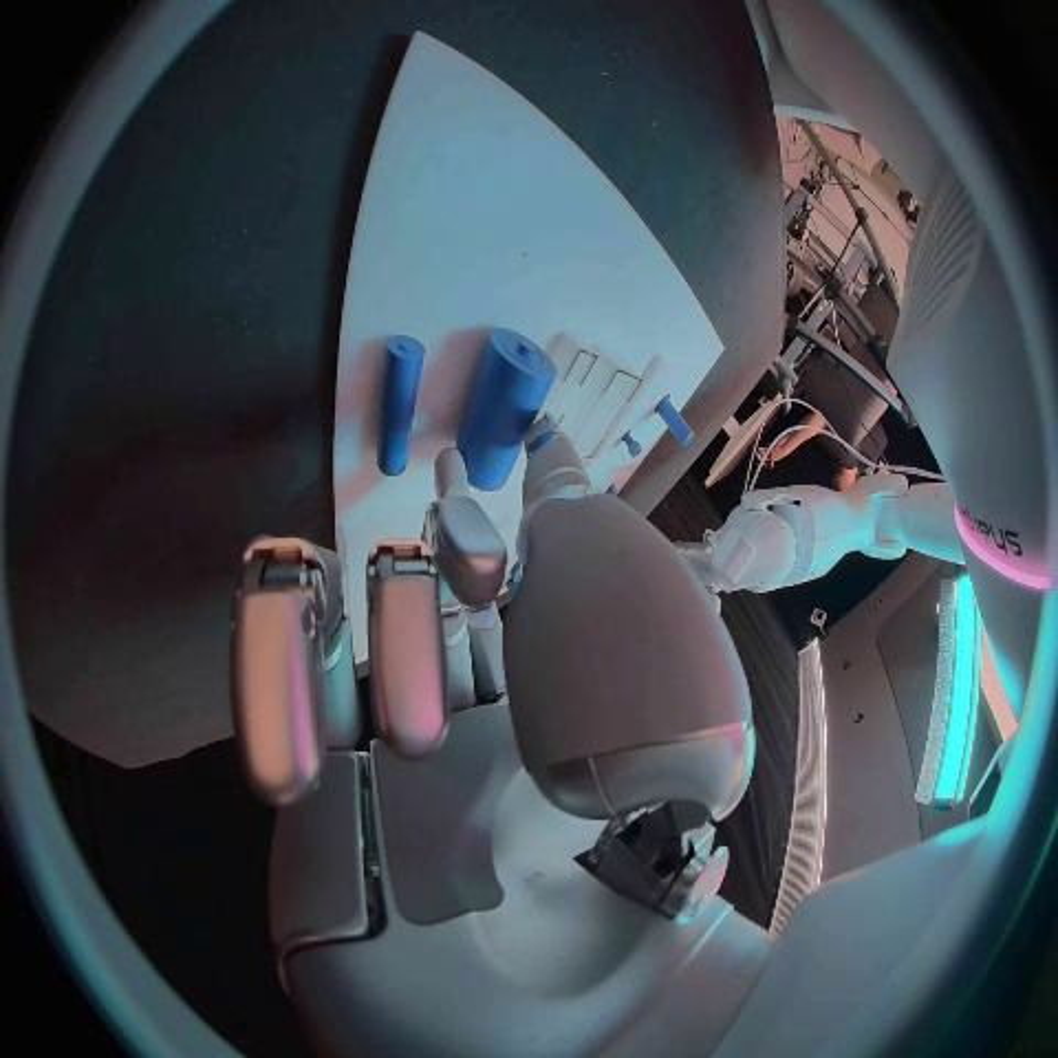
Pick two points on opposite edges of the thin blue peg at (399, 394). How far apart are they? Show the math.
True size: about 5.0 cm
Edge pixels: (389, 475), (407, 335)
Size in the image = sqrt((407 - 389)^2 + (475 - 335)^2) = 141 px
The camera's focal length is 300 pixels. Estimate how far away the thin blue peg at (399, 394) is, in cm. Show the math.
Distance from the camera = focal length * true size / size in the image = 300 * 5.0 / 141 = 10.6 cm
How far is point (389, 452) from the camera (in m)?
0.118
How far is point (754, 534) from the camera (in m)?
0.302
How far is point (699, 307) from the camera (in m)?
0.201
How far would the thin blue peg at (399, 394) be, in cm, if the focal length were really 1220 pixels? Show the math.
Distance from the camera = focal length * true size / size in the image = 1220 * 5.0 / 141 = 43.3 cm
